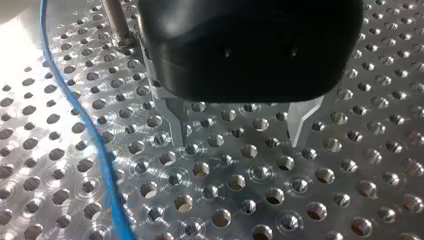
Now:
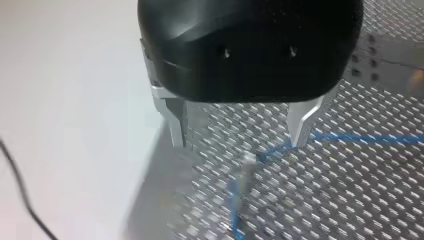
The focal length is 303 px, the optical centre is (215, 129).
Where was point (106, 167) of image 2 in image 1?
out of view
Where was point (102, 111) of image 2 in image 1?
out of view
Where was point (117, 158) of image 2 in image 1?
out of view
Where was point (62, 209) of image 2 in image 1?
out of view
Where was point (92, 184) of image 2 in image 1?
out of view
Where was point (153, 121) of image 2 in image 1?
out of view
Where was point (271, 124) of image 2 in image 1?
out of view
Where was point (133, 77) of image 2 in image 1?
out of view
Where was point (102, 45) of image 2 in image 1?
out of view
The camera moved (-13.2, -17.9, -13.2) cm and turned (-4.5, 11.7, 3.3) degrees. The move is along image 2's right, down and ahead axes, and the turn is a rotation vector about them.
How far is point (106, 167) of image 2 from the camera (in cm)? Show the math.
Match in image 1: out of view, so can't triangulate
Depth ≈ 36.3 cm
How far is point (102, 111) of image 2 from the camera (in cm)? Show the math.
Match in image 1: out of view, so can't triangulate
Depth ≈ 40.5 cm
